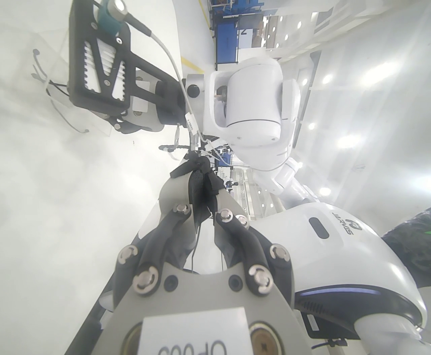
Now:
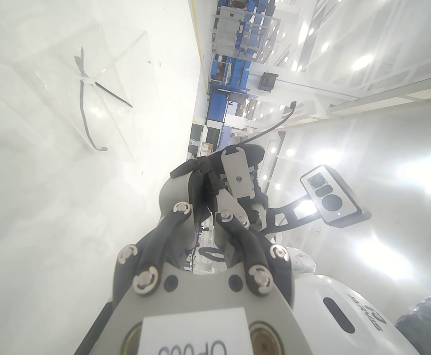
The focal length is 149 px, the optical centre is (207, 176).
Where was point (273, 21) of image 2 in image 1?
out of view
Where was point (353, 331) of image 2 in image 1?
[327, 239]
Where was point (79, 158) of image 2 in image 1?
[70, 141]
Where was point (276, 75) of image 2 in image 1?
out of view
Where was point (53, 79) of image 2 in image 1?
[26, 94]
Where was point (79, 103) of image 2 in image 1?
[52, 104]
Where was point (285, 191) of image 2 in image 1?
[320, 130]
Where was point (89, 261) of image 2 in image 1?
[110, 205]
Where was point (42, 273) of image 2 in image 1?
[79, 210]
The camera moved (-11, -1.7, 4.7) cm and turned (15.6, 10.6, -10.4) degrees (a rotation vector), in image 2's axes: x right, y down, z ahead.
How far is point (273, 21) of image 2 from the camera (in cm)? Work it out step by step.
Match in image 1: out of view, so can't triangulate
Depth by eye ≈ 420.7 cm
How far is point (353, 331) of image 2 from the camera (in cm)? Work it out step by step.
Match in image 1: (327, 239)
Lens distortion: small
Without the rotation = (327, 239) rotated by (-15.6, -10.6, 10.4) degrees = (287, 303)
Parallax in x = 287 - 353 = -66 px
Pixels from centre = 287 - 207 = 80 px
Depth = (focal length · move right - pixels from centre · move ahead) / parallax = (149 · (-11) - 80 · 4.7) / (-66) = (-1639 - 376) / (-66) = -2015 / (-66) = 30.5 cm
